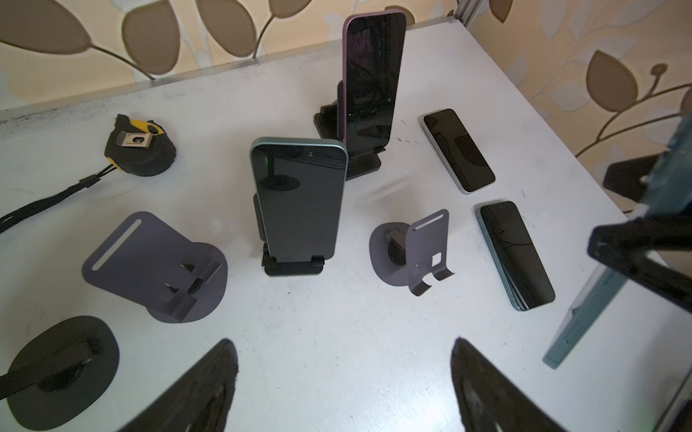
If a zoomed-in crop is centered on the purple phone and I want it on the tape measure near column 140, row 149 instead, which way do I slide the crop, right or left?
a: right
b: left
b
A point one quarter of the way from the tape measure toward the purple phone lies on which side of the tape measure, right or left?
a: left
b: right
b
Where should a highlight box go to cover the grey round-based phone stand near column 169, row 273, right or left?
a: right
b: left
b
